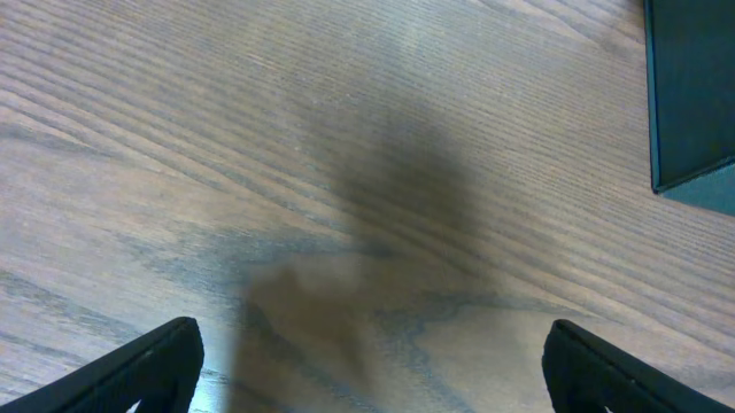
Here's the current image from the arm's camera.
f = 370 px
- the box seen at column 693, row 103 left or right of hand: right
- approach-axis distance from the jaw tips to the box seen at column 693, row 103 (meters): 0.146
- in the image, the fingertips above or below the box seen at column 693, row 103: below
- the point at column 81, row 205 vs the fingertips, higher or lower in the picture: higher
